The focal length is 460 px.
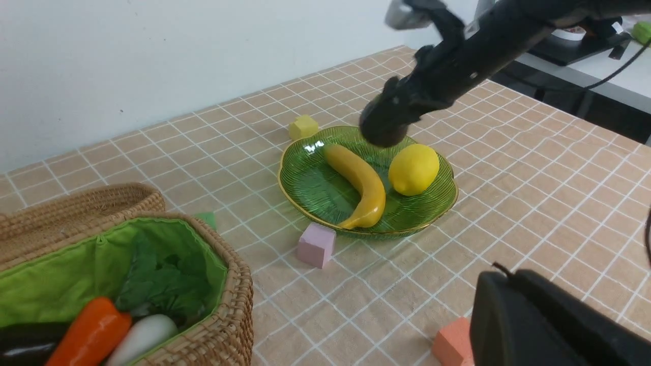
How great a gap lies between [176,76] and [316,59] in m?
0.34

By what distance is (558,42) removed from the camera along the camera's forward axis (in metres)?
1.31

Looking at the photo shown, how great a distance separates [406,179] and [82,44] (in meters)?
0.51

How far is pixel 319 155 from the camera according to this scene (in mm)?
717

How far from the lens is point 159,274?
0.41m

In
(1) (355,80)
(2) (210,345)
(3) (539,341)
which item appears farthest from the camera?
(1) (355,80)

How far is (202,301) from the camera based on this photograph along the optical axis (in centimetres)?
42.4

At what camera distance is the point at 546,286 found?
0.336 ft

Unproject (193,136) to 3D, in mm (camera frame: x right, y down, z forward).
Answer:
(-237, -90, 802)

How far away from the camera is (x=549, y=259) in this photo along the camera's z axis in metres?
0.61

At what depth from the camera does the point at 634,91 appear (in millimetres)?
1103

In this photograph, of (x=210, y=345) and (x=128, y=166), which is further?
(x=128, y=166)

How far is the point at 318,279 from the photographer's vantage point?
55.6 cm

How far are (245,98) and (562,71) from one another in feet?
2.78

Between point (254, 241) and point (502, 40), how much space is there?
14.70 inches

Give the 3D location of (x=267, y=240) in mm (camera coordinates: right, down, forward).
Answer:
(-81, 69, 604)

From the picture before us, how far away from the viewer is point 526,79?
130.1 centimetres

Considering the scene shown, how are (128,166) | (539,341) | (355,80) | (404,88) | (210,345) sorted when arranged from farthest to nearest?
(355,80) → (128,166) → (404,88) → (210,345) → (539,341)

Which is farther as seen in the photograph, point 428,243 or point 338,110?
point 338,110

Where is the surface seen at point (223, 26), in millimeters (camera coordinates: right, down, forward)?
(-186, -288, 815)

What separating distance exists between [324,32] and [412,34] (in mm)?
341

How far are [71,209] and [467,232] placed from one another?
511mm

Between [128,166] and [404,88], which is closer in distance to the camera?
[404,88]
